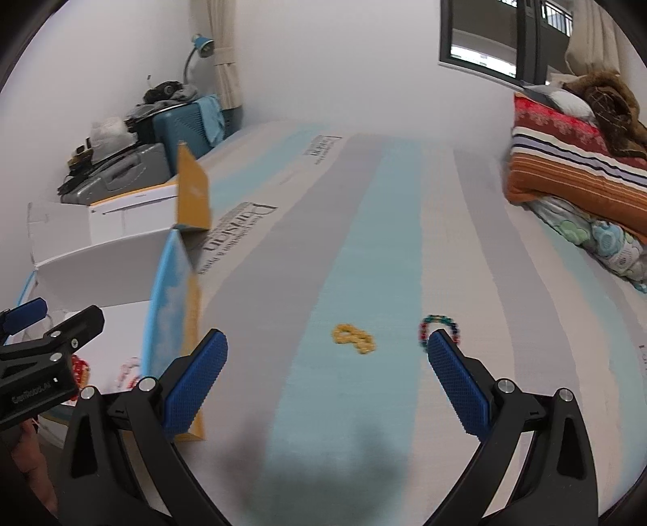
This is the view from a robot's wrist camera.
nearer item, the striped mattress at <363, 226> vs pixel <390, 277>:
pixel <390, 277>
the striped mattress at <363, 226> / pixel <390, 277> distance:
15.5 centimeters
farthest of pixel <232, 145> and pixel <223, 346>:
pixel <232, 145>
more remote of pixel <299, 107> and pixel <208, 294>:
pixel <299, 107>
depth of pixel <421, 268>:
41.3 centimeters
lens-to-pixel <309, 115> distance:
104.6 centimeters
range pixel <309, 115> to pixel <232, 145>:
41.0 centimeters
